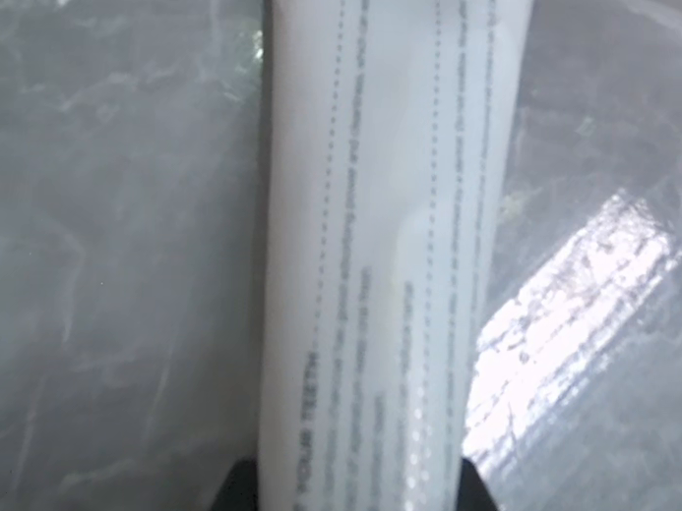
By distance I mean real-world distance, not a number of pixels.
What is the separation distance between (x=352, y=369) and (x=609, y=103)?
6.8 centimetres

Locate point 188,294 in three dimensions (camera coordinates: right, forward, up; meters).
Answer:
(-0.023, 0.105, -0.005)

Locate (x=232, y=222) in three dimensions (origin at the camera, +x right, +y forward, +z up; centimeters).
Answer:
(-1.7, 10.6, 0.5)

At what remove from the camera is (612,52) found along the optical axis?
0.384 feet

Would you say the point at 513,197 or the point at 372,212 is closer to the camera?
the point at 372,212

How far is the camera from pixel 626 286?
0.388 feet

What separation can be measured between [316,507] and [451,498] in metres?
0.02

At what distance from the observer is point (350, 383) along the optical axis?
8.8 cm

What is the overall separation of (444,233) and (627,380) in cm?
5.0

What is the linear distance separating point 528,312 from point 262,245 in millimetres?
46

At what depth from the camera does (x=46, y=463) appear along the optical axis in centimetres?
10.2

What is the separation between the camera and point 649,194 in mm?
119

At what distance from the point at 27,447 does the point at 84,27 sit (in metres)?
0.06

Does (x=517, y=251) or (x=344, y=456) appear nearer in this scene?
(x=344, y=456)

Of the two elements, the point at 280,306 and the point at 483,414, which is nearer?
the point at 280,306

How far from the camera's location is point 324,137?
0.09 meters

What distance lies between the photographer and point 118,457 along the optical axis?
104 mm

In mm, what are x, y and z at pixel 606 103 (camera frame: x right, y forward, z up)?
(49, 117, 26)

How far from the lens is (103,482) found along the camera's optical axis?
103 mm

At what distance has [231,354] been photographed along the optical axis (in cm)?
10.6

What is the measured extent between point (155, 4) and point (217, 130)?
0.02 m
